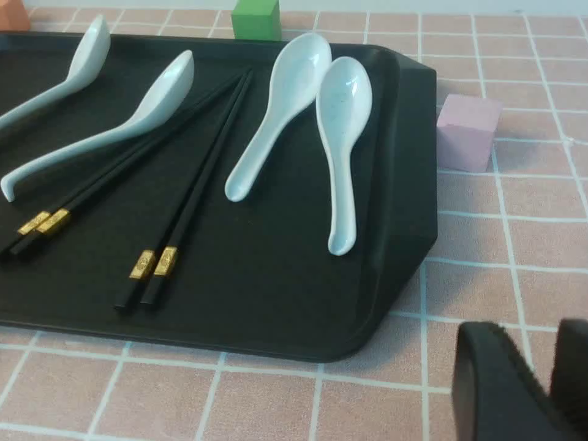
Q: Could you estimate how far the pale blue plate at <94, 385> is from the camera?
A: Can't see any pale blue plate.
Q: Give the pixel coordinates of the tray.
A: <280, 293>
